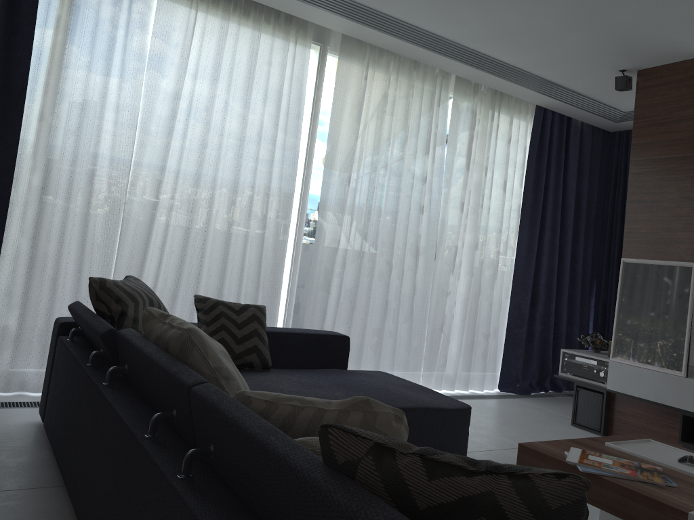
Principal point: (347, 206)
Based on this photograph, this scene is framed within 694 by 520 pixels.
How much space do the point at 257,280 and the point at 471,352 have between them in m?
2.03

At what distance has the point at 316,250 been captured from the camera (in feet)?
13.8

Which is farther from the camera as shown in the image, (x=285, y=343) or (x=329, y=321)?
(x=329, y=321)

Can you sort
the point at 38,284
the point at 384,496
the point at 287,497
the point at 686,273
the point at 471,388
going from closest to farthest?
the point at 384,496 → the point at 287,497 → the point at 38,284 → the point at 686,273 → the point at 471,388

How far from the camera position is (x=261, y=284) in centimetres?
405

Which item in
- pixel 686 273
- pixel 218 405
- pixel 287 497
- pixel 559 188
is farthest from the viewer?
pixel 559 188

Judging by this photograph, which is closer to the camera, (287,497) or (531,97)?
(287,497)

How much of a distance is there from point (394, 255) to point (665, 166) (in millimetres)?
1952

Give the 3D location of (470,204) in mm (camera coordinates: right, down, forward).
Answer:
(1044, -21, 5053)

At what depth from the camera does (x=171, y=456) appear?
1380 millimetres

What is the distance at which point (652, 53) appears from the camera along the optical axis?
3.94 meters

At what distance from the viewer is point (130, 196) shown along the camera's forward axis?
3578mm

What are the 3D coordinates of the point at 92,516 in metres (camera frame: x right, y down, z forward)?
(-0.73, 0.89, 1.71)

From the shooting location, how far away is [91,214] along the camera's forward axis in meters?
3.46

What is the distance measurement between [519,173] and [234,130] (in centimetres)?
266

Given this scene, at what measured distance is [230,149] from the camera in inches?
156

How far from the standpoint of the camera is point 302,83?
421 cm

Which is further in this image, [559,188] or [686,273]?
[559,188]

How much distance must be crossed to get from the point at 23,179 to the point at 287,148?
1.64 meters

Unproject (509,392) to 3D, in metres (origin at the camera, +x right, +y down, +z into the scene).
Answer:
(1.40, 1.59, 5.13)

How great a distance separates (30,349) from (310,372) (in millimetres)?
1560

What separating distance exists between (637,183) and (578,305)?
1870mm

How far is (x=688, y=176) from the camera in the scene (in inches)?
151
